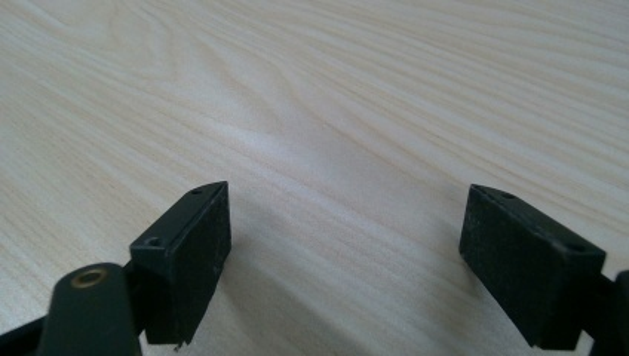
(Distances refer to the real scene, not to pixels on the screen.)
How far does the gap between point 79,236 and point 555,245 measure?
0.436 ft

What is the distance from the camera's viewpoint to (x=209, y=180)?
0.12 metres

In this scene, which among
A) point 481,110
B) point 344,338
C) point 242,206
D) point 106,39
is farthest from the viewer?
point 106,39

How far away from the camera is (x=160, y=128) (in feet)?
0.42

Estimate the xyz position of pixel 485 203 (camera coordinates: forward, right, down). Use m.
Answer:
(0.080, 0.043, 0.007)

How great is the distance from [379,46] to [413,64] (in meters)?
0.02

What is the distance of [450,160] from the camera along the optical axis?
12.2cm

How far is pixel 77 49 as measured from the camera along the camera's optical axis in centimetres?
15.2

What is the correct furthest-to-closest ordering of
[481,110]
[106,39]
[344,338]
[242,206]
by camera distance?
[106,39] → [481,110] → [242,206] → [344,338]

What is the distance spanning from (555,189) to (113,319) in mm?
137

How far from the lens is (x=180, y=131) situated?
129mm

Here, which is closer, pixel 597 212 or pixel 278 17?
pixel 597 212

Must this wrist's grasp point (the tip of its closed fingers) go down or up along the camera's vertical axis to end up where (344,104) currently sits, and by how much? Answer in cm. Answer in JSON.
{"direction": "up", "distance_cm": 3.7}

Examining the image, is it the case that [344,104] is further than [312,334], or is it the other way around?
[344,104]

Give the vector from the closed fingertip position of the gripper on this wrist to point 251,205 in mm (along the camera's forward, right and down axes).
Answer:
(1, -31, 3)

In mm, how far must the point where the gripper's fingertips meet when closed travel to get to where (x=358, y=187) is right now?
9

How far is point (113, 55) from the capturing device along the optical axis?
15.0cm

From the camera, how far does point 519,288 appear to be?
69mm

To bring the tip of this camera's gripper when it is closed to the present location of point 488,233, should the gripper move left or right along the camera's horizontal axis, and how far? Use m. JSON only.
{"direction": "right", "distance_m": 0.034}

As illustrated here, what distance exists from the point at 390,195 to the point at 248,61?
8.9cm

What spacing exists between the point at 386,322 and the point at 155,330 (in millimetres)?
63

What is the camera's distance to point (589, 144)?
12.5 centimetres

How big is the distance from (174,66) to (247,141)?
5.7 cm

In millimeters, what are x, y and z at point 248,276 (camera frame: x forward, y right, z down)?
(101, -21, 31)

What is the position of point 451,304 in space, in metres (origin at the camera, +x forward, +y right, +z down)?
(0.097, 0.042, 0.038)

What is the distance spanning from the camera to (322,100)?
13.7cm

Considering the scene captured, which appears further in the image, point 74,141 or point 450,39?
point 450,39
